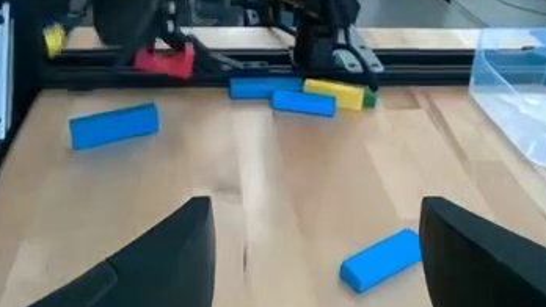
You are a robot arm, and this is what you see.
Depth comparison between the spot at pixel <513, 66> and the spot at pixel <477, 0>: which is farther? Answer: The spot at pixel <477, 0>
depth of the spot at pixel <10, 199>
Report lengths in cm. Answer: 46.1 centimetres
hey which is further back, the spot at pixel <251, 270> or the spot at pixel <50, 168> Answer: The spot at pixel <50, 168>
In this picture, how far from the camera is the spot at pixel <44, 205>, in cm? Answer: 45.6 centimetres
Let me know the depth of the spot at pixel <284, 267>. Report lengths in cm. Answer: 41.8 centimetres
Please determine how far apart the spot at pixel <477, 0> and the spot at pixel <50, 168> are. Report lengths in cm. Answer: 352.9 centimetres
